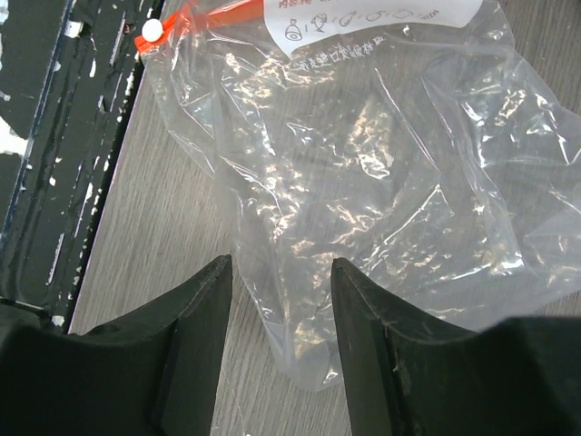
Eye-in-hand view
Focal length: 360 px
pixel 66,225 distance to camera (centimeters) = 26.1
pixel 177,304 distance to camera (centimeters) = 9.3
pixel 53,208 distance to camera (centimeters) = 26.1
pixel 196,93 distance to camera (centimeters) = 26.2
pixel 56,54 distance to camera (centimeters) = 26.2
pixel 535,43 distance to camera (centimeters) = 25.7
